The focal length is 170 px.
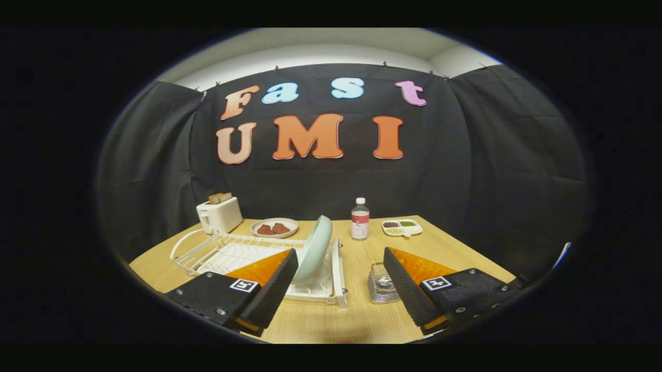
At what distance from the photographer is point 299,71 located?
699 mm

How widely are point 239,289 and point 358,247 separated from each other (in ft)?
1.712

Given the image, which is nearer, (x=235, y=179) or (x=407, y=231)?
(x=407, y=231)

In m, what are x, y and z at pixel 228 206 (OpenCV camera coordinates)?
(-0.473, 0.069, 0.658)

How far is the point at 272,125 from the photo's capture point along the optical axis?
76.7 centimetres

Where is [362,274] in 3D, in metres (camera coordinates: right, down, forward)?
(0.075, 0.242, 0.389)

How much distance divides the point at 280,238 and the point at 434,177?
2.663ft

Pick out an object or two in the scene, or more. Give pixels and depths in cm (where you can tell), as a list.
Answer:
- dish rack (222, 253): 45.4 cm
- basket (381, 284)

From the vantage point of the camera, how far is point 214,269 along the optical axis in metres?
0.351

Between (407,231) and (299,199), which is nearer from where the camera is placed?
(407,231)

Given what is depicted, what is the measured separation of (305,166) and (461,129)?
3.051 ft

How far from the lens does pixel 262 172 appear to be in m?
0.812

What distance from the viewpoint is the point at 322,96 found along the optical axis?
2.396 feet

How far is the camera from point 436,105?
0.712m

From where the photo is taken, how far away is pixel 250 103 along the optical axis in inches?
29.32

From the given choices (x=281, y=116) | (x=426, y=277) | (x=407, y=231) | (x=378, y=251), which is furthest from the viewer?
(x=281, y=116)

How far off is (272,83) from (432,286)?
108.3 centimetres

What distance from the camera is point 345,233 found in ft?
2.220
